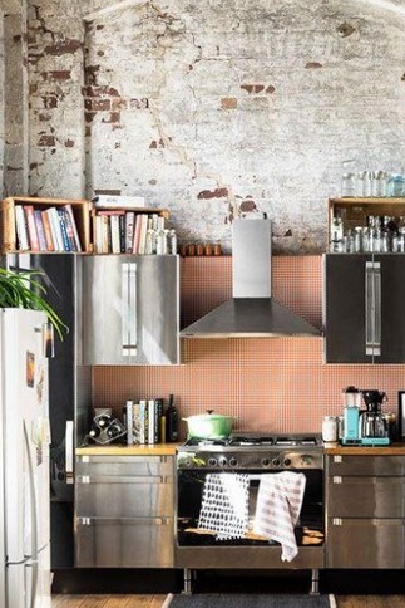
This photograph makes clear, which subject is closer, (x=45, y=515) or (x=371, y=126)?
(x=45, y=515)

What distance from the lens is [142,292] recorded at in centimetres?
762

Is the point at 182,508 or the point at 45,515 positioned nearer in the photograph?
the point at 45,515

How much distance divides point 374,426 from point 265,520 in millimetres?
1001

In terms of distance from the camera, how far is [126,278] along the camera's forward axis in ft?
24.9

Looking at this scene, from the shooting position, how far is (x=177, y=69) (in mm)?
8217

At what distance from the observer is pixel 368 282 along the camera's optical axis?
7533 mm

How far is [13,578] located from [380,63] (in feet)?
16.4

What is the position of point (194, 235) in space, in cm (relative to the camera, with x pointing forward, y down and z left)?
(812, -49, 5)

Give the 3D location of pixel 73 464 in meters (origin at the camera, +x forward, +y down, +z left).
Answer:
(7.38, 1.08, 0.87)

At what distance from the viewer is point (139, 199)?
7.83 metres

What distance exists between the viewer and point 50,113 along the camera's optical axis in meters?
8.15

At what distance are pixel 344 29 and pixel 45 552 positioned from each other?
15.6ft

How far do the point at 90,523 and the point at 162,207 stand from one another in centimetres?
236

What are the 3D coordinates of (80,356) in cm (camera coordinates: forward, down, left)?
(756, 36, 83)

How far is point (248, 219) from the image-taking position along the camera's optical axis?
7810 millimetres

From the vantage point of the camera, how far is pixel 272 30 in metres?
8.20

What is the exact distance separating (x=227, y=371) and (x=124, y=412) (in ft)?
2.64

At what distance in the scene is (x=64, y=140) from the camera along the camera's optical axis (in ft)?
26.7

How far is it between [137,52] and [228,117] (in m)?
0.83

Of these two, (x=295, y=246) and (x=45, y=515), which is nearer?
(x=45, y=515)
